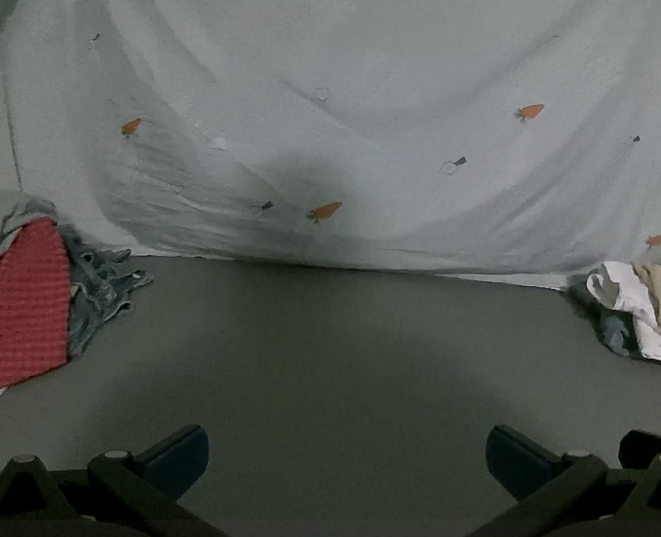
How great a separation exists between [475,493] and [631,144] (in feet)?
3.12

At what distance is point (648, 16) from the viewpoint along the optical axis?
0.72 metres

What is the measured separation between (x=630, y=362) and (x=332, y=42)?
0.89 metres

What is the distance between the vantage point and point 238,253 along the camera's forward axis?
3.205 feet

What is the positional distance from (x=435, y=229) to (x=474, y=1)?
0.54 m

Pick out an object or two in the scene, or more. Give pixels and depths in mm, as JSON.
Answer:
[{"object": "grey table", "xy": [348, 359], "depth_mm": 650}]

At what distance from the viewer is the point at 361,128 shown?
33.46 inches

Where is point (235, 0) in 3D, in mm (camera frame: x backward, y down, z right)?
(-750, -574, -207)

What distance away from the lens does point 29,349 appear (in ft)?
1.69

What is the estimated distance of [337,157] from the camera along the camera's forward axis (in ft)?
2.85

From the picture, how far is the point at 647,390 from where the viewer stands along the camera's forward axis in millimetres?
590

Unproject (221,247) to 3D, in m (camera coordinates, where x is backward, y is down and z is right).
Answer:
(-0.969, -0.051, -0.255)

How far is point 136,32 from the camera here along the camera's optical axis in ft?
2.47

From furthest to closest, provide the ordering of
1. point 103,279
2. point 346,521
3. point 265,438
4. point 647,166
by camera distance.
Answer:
point 647,166 → point 103,279 → point 265,438 → point 346,521

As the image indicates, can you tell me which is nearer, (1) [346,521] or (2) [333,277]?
(1) [346,521]

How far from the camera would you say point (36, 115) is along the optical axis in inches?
31.01

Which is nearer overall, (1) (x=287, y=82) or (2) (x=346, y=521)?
(2) (x=346, y=521)

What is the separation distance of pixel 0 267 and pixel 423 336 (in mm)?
737
